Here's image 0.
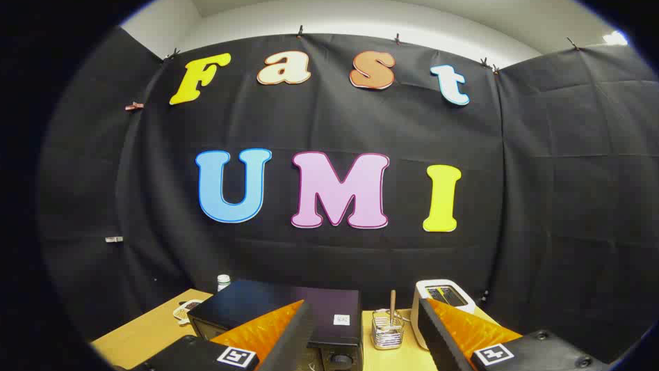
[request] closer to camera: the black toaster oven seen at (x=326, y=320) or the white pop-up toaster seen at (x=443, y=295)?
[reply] the black toaster oven
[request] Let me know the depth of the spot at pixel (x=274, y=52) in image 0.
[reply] around 95.3 centimeters
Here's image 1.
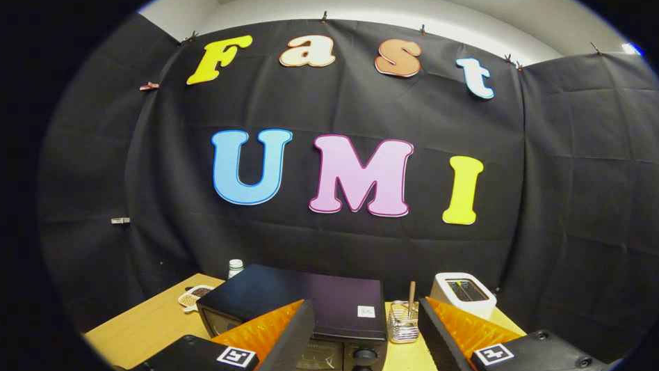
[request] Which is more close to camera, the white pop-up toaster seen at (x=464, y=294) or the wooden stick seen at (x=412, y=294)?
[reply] the white pop-up toaster
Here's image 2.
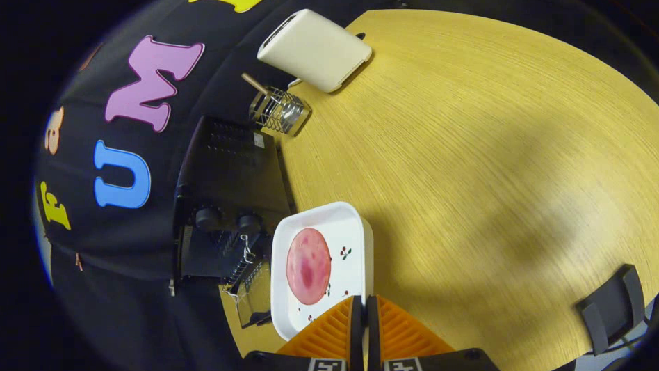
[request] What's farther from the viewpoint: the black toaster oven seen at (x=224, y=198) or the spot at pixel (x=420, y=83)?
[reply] the black toaster oven seen at (x=224, y=198)
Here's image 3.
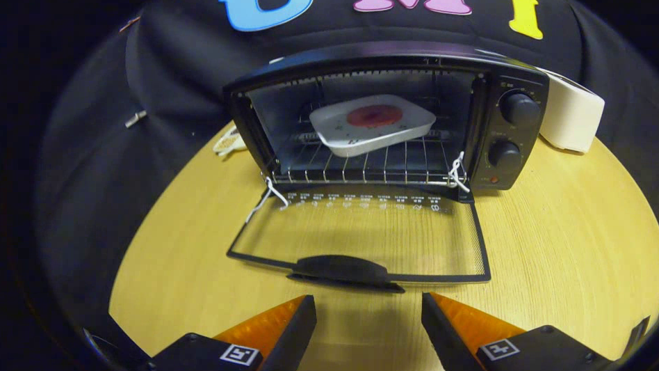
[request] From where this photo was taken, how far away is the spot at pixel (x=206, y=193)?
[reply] around 42.2 centimeters
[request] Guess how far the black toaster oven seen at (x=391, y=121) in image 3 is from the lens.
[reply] around 26.7 centimeters
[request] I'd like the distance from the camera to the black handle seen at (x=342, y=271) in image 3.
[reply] around 18.0 centimeters
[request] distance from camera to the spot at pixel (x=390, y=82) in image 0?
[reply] around 93.5 centimeters
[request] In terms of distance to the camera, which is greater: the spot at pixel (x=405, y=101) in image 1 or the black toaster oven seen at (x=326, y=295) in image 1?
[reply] the spot at pixel (x=405, y=101) in image 1
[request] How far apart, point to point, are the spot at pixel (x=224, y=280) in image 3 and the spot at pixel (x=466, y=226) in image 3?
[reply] around 30.7 centimeters
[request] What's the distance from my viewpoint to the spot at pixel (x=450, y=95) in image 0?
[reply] around 91.5 centimeters
